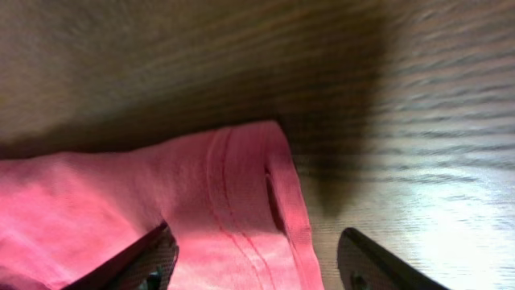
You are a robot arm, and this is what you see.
The gap from the gripper tips to the garment @ (84, 201) is around 8.0 centimetres.
